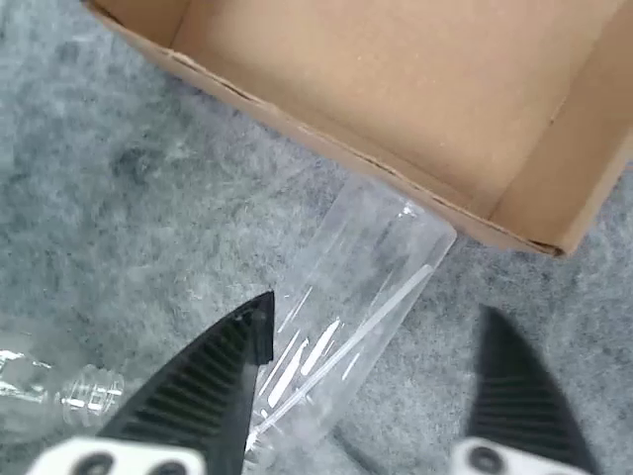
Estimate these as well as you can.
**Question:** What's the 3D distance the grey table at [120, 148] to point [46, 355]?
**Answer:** Looks like 90 millimeters.

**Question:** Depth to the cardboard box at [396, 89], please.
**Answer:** The depth is 186 millimeters.

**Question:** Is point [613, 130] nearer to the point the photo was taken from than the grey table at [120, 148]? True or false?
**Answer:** true

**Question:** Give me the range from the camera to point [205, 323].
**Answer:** Point [205, 323] sits about 187 millimeters away.

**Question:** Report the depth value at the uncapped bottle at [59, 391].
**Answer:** Depth: 184 millimeters.

